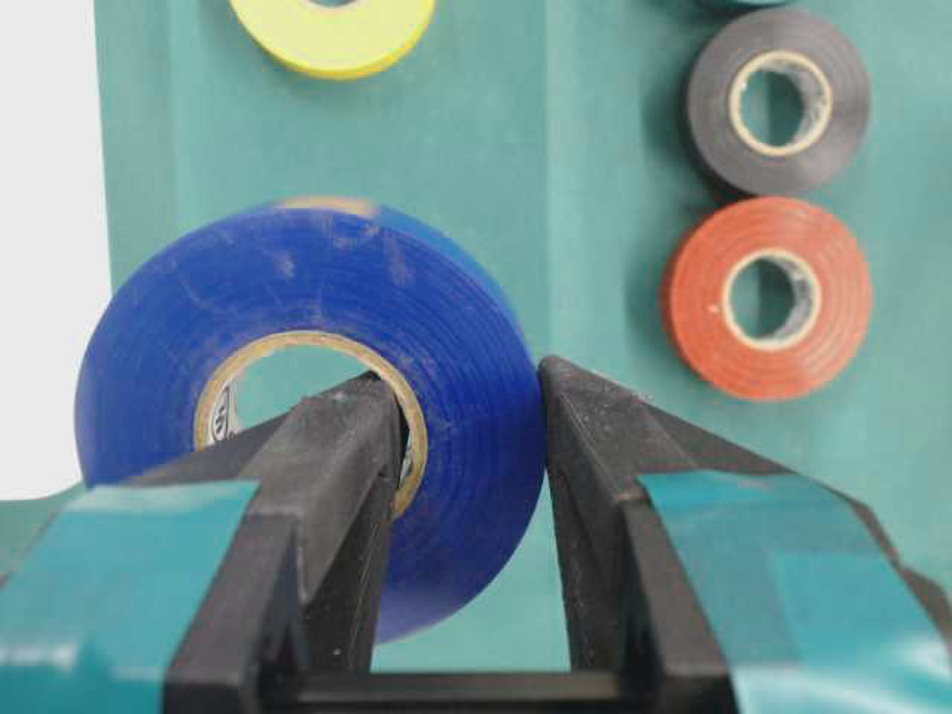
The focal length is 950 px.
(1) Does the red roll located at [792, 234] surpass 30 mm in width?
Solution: yes
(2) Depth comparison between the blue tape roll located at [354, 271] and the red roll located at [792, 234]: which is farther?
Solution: the red roll
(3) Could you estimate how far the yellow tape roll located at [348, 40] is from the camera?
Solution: around 333 mm
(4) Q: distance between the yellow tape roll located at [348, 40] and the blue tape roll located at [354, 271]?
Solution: around 217 mm
